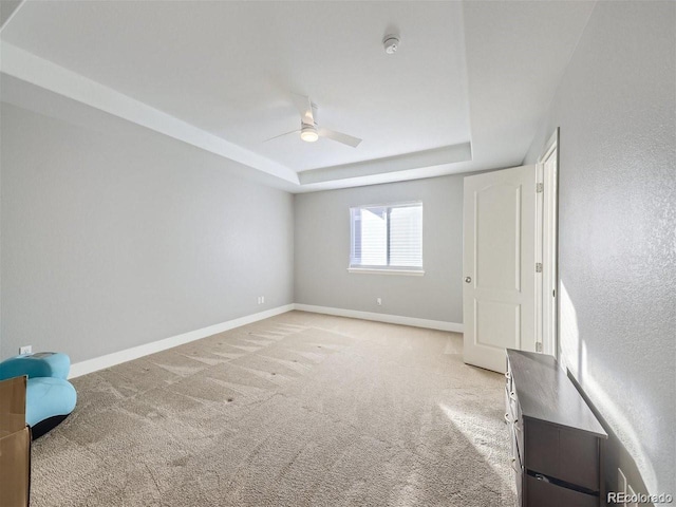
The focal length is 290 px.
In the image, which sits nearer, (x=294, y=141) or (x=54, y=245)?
(x=54, y=245)

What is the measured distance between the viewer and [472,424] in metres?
2.09

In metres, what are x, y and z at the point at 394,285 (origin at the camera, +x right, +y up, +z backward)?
(0.99, -0.57, -5.02)

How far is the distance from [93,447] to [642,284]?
9.81ft

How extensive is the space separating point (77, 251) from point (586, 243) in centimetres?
420

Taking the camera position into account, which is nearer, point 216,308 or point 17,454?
point 17,454

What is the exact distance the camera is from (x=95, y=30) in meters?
1.87

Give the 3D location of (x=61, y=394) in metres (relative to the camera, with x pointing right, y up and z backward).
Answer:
(-1.97, -1.01, -2.04)

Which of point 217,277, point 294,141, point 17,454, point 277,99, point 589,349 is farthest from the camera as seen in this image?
point 217,277

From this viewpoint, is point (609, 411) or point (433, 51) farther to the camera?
point (433, 51)

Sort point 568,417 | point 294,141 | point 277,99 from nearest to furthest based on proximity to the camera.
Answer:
point 568,417, point 277,99, point 294,141

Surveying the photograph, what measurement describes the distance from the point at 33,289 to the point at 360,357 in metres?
3.30

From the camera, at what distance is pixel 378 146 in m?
3.90

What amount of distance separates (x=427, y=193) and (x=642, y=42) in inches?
148

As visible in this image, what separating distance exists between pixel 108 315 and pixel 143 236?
96cm

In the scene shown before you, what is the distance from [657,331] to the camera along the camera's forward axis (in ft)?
2.91

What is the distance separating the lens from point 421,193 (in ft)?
15.6

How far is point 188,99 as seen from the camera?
8.99ft

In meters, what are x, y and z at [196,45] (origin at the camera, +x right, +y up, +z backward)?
(-0.99, 1.46, -2.01)

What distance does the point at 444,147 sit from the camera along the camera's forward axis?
3947mm

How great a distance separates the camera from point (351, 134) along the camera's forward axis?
11.5 ft

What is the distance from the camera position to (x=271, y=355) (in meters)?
3.45

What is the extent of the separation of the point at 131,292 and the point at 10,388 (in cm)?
294
